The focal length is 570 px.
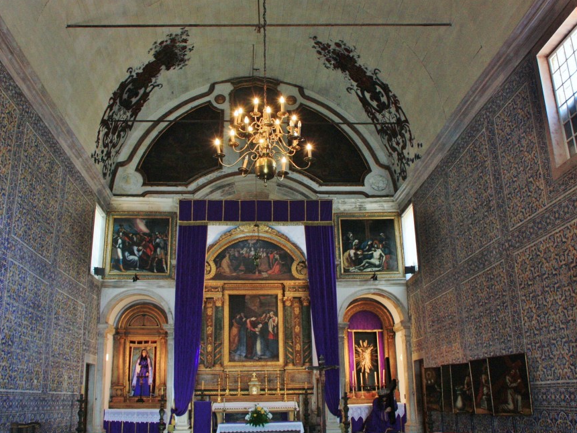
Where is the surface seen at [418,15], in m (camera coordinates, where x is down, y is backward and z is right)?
(-3.98, -11.28, 2.57)

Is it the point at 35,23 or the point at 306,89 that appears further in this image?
the point at 306,89

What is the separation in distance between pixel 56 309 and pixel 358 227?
8276mm

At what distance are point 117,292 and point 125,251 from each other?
1121 millimetres

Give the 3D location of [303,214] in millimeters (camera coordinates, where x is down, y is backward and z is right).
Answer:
(-53, -15079, 397)

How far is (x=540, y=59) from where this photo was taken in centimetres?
844

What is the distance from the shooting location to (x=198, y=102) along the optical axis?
16.6m

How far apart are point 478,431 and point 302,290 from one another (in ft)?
26.0

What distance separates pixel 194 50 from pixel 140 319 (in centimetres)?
866

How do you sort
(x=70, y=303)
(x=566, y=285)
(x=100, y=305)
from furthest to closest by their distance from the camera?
1. (x=100, y=305)
2. (x=70, y=303)
3. (x=566, y=285)

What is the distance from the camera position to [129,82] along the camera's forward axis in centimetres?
1391

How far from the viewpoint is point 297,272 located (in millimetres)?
17808

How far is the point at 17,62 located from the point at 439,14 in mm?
7471

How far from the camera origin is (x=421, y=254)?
14.2 meters

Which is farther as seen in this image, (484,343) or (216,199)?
(216,199)

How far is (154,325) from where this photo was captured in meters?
18.2

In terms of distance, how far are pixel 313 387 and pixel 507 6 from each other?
38.5 feet

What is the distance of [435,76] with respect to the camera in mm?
11714

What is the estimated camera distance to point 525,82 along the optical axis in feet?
28.9

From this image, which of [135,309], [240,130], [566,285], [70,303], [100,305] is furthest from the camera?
[135,309]

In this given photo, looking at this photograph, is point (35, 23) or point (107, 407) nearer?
point (35, 23)

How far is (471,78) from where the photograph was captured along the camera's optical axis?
10.4m

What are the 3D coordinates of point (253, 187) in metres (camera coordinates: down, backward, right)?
(-0.87, -17.26, -1.07)
